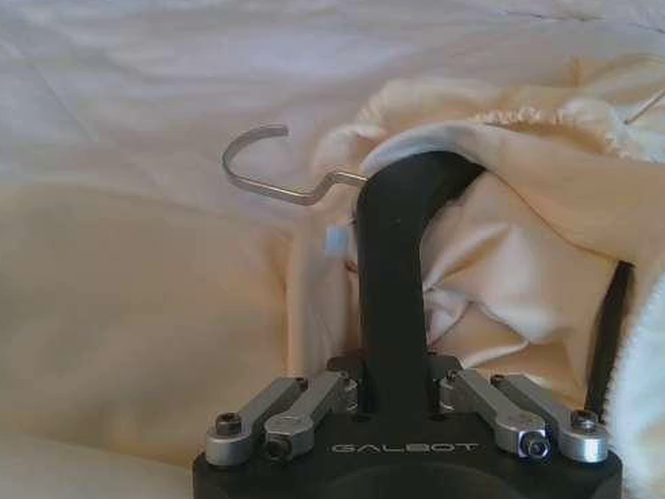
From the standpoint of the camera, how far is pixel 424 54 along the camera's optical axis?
1.870 ft

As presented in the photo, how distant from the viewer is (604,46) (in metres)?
0.54

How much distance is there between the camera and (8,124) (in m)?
0.43

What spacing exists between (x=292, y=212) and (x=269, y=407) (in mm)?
174

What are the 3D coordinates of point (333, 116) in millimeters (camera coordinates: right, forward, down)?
(2, 433, -108)

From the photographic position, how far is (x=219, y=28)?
2.279ft

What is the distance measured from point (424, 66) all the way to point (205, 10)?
1.619 ft

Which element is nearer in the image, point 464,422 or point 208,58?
point 464,422

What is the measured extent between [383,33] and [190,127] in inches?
12.79

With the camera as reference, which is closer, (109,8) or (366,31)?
(366,31)

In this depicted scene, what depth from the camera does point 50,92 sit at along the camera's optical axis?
1.585 ft

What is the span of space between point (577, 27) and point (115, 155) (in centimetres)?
54.8

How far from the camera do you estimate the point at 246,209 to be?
313mm

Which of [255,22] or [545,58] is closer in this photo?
[545,58]

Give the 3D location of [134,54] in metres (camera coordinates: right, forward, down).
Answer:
(-0.221, 0.602, -0.218)

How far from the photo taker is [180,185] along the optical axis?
34.1 cm

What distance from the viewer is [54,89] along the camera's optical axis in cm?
48.7
